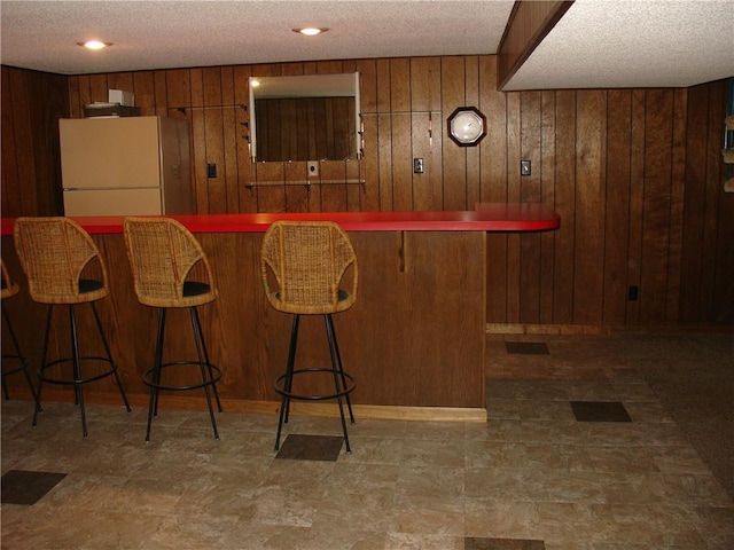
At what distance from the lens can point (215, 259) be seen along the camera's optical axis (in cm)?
357

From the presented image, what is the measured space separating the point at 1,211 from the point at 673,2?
4.26 meters

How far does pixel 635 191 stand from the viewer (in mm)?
5055

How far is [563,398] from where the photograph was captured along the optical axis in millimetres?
3818

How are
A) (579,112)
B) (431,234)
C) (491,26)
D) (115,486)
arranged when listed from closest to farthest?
1. (115,486)
2. (431,234)
3. (491,26)
4. (579,112)

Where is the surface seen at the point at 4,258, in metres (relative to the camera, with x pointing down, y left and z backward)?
(-0.09, 1.92, -3.84)

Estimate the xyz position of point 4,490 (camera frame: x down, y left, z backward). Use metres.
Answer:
(0.85, 1.42, -2.85)

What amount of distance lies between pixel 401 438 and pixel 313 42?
2.51 metres

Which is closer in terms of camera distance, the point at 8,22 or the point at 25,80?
the point at 8,22

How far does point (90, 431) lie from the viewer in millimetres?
3439

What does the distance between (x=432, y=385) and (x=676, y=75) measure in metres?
2.38

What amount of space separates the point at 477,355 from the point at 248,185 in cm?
257

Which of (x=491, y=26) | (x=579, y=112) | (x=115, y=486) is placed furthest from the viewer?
(x=579, y=112)

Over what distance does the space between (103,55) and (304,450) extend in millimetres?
3014

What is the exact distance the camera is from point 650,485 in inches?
110

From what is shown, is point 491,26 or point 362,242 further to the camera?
point 491,26

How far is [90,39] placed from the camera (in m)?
4.15

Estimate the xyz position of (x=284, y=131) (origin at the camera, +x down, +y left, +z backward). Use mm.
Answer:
(-1034, 589, -5211)

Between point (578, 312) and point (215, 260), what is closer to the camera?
point (215, 260)

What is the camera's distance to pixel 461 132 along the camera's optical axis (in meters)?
5.08

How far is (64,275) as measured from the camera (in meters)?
3.30

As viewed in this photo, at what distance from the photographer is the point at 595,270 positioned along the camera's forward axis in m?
5.16

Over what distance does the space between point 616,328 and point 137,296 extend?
11.0 feet
